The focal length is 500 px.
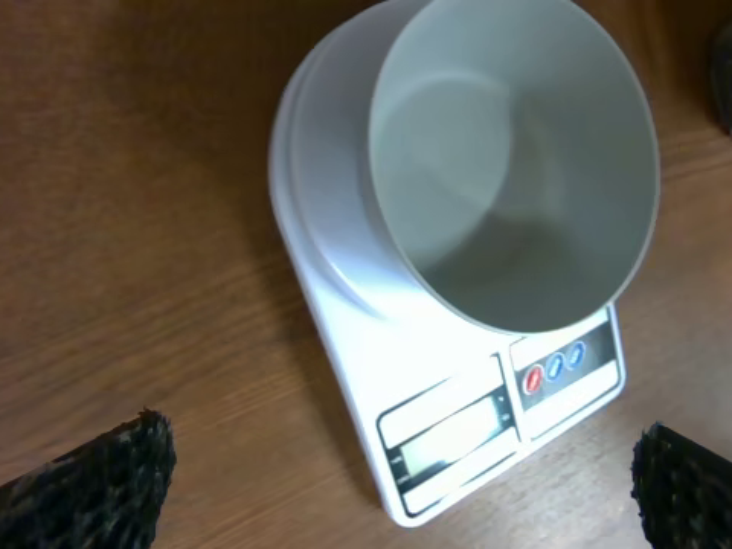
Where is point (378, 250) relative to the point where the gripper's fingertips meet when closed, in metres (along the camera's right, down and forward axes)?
(-0.003, -0.042, 0.088)

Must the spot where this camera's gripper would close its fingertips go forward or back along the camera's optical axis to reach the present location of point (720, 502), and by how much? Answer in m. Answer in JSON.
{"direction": "back", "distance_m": 0.026}

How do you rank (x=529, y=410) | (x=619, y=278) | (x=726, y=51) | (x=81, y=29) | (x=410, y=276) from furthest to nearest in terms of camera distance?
(x=726, y=51) → (x=529, y=410) → (x=81, y=29) → (x=619, y=278) → (x=410, y=276)

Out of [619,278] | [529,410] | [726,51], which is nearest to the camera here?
[619,278]

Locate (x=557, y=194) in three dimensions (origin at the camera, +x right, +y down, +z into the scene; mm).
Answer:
(85, -36, 213)

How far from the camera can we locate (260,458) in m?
0.22

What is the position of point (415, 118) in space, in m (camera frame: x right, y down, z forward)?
(0.020, -0.062, 0.196)

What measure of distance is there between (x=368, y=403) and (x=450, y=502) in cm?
7.0

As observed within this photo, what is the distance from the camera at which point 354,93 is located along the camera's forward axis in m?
0.18

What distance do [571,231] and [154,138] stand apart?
176mm

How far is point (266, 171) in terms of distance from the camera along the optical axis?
0.22m

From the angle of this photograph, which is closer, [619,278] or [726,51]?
[619,278]

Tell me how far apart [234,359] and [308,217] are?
0.07 metres

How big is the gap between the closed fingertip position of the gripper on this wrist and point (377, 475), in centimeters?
13.1

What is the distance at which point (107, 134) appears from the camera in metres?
0.20

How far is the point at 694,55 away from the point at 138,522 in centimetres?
39.1

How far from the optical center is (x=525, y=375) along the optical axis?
0.24 m

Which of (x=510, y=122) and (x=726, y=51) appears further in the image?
(x=726, y=51)

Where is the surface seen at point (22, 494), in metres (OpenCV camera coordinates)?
(-0.045, 0.029, 0.070)

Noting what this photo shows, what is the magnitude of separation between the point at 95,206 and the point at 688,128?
0.34m

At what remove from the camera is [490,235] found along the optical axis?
20.9 centimetres

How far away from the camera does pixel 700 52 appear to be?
1.024 ft

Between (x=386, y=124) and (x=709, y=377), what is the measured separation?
0.934ft

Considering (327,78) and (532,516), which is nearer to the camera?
(327,78)

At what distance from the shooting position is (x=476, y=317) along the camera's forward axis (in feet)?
0.55

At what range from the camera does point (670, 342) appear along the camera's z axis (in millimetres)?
299

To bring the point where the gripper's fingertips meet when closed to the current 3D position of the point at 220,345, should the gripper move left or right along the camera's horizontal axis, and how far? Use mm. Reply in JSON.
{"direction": "left", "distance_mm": 68}
